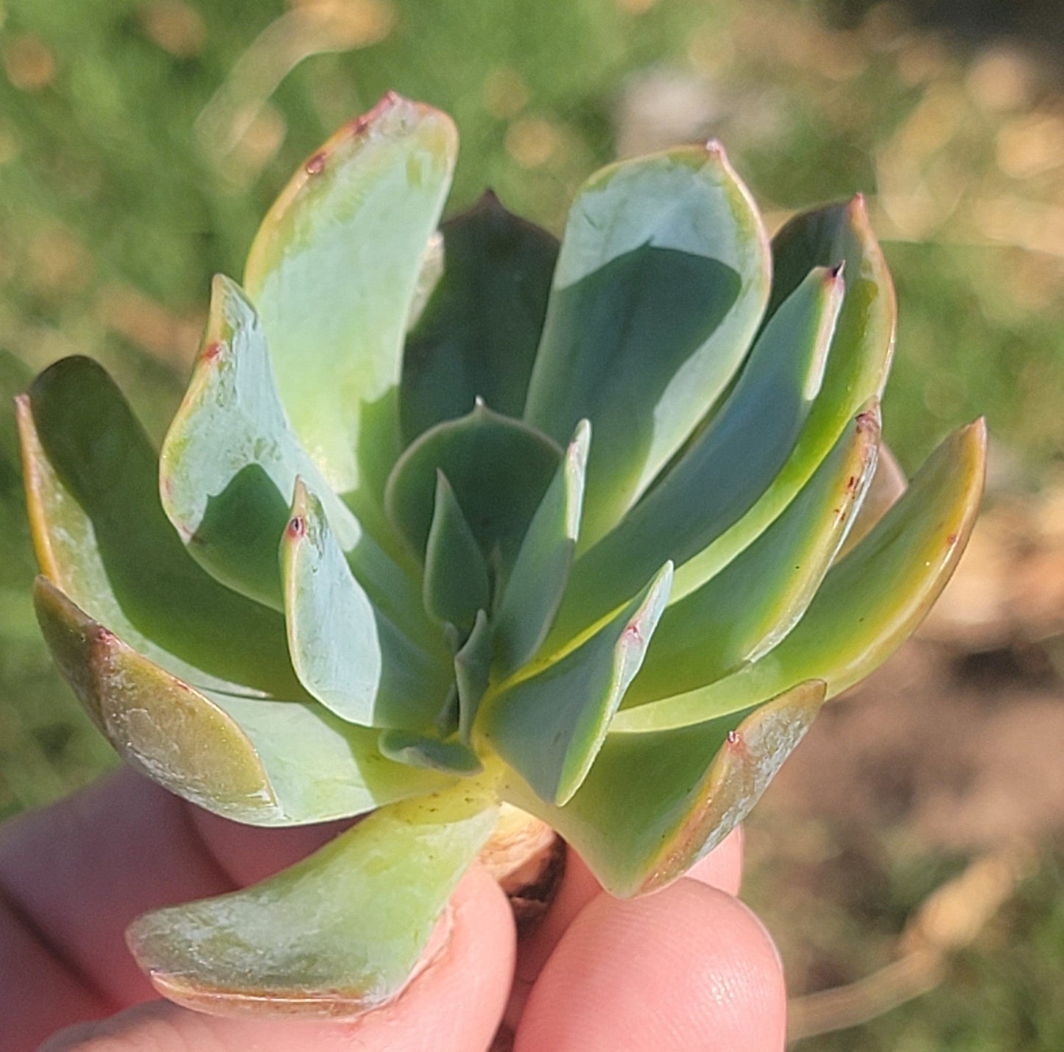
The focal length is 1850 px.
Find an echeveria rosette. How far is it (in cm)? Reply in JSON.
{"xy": [480, 542], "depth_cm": 13.6}
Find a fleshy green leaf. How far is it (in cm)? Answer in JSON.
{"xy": [222, 734], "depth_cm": 10.9}
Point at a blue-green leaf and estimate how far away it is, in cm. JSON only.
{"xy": [646, 315], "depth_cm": 13.5}
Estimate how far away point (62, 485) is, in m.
0.123
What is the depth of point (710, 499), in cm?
12.8
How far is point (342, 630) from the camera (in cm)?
11.8
